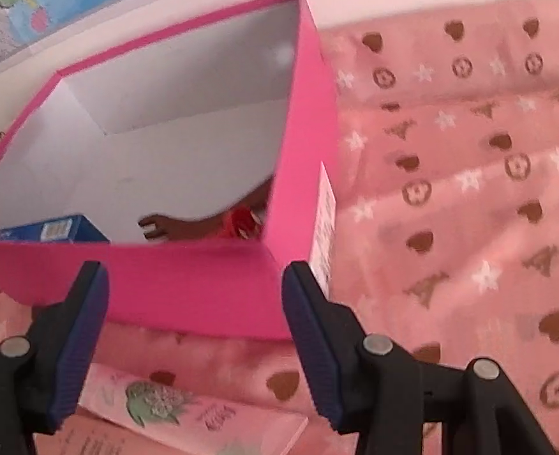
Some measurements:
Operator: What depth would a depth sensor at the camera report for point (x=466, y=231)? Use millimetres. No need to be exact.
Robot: I'd estimate 232 mm.
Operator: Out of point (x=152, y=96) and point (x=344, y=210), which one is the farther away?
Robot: Point (x=152, y=96), by depth.
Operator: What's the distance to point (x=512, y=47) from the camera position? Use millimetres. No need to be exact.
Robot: I'd say 289 mm.
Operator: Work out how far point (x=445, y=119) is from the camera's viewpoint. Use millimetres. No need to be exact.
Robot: Close to 300 mm.
